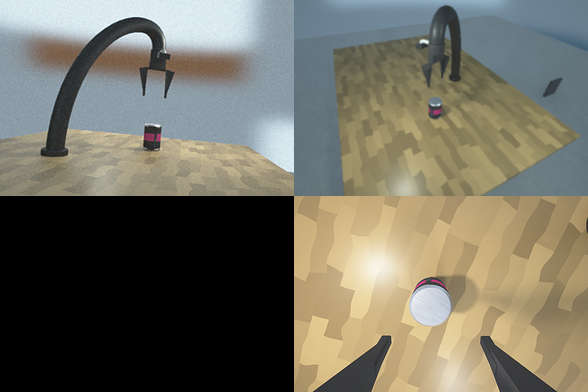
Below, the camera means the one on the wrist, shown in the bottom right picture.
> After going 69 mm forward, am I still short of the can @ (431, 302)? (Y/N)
Y
